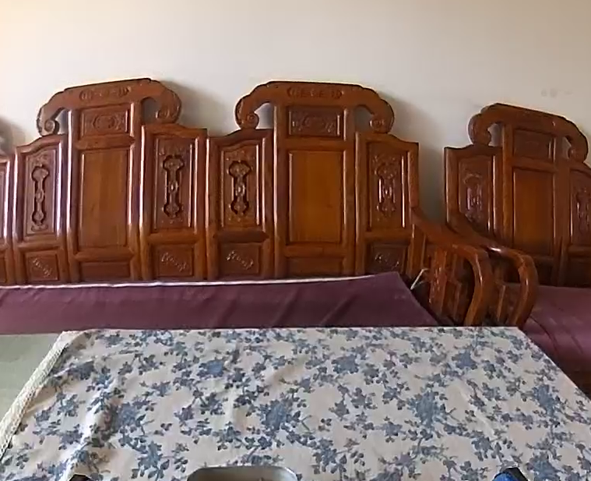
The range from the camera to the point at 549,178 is 163.1 cm.
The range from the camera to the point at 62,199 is 152.8 cm.
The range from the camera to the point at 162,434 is 60.9 cm.
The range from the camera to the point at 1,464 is 51.3 cm.
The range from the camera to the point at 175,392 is 71.5 cm.
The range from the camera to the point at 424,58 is 158.6 cm.
